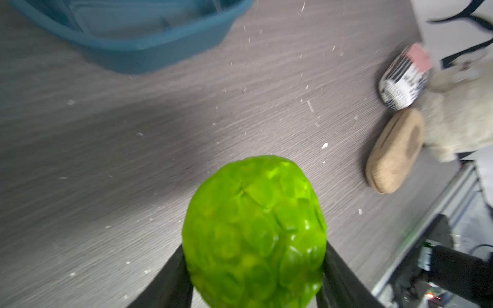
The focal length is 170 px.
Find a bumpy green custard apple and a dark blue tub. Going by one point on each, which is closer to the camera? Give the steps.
Bumpy green custard apple: pixel (254, 234), depth ≈ 6.2 cm
Dark blue tub: pixel (137, 30), depth ≈ 15.9 cm
Depths: 6.2 < 15.9
Closer: bumpy green custard apple
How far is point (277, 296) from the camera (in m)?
0.06
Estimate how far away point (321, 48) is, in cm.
25.8
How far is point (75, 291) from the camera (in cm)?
13.2
